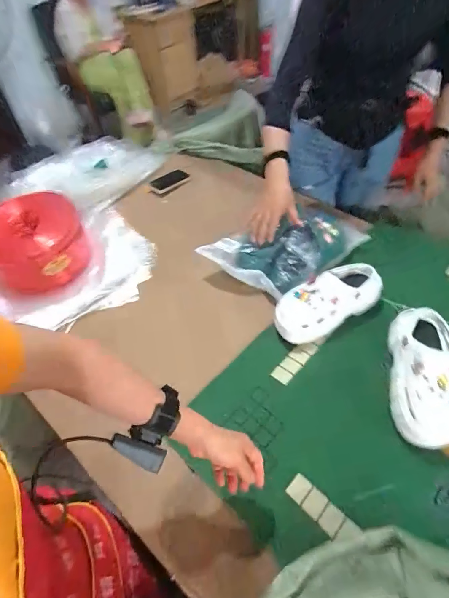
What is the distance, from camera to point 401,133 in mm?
996

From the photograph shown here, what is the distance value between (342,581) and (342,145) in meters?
1.051

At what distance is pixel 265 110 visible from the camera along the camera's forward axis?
1.157 metres

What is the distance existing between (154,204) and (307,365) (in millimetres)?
698

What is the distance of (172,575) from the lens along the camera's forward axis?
0.508 metres

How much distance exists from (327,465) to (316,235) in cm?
50.6

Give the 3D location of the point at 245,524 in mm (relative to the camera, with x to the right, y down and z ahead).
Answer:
(31, 361, 533)

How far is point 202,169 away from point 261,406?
871 mm

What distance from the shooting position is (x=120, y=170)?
1.152 metres

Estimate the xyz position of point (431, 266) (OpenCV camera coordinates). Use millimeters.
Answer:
(514, -82, 861)

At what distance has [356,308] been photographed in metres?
0.755

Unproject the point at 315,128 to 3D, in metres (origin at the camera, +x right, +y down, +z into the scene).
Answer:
(0.266, -0.511, 1.002)

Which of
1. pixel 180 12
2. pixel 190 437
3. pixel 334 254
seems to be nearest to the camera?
pixel 190 437

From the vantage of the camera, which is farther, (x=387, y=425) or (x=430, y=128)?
(x=430, y=128)

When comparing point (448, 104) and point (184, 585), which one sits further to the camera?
point (448, 104)

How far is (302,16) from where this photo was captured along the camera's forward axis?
31.64 inches

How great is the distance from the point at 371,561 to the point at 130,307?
643 mm

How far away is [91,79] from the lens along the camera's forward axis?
87.80 inches

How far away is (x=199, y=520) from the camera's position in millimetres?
538

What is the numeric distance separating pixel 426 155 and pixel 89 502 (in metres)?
1.230

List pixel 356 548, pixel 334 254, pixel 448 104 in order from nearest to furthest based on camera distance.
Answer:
pixel 356 548 → pixel 334 254 → pixel 448 104

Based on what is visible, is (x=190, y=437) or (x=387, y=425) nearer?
(x=190, y=437)

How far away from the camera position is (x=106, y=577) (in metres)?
0.471
